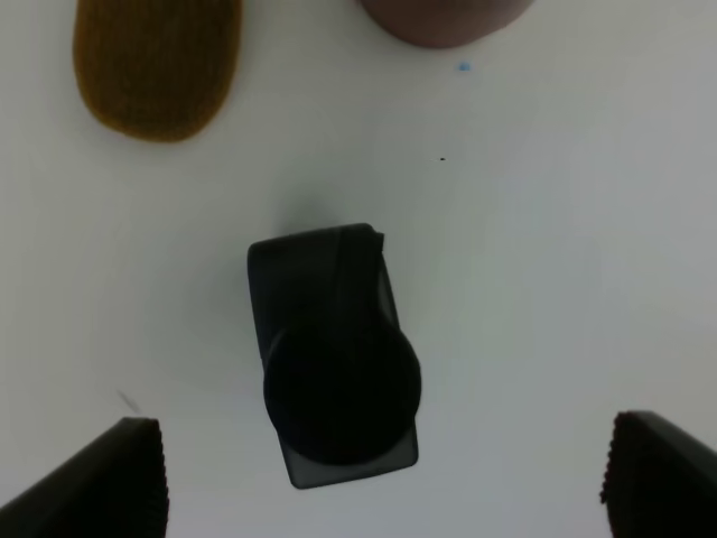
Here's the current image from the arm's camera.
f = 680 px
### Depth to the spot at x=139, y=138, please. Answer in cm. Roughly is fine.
Approximately 24 cm.

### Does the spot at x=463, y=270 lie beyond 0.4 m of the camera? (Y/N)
N.

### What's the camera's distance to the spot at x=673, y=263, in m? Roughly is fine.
Approximately 0.27 m.

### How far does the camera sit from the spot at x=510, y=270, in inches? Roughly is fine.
Approximately 11 in.

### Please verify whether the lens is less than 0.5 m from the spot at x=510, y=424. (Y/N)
Y.

